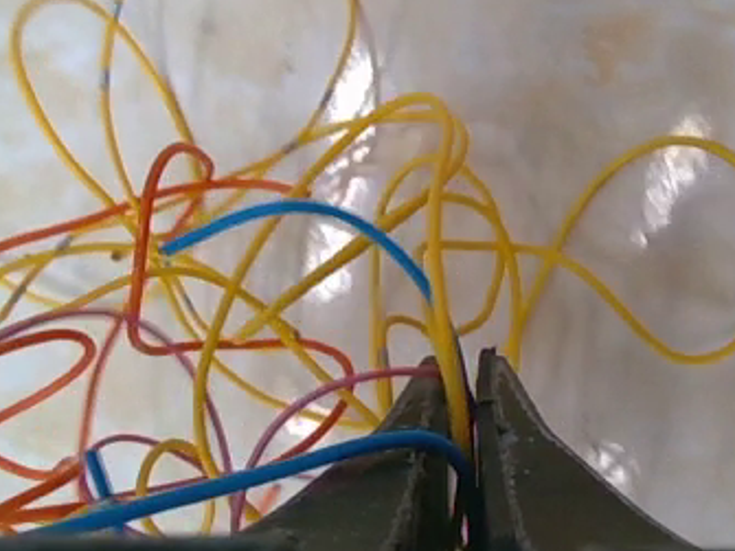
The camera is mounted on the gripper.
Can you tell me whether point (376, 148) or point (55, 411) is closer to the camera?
point (376, 148)
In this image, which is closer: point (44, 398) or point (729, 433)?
point (729, 433)
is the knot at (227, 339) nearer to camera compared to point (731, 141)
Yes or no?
no
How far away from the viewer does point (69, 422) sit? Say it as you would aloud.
ten inches
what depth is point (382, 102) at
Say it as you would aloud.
eight inches
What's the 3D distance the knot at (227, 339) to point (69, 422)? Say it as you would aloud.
two inches
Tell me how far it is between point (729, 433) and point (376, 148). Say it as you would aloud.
four inches
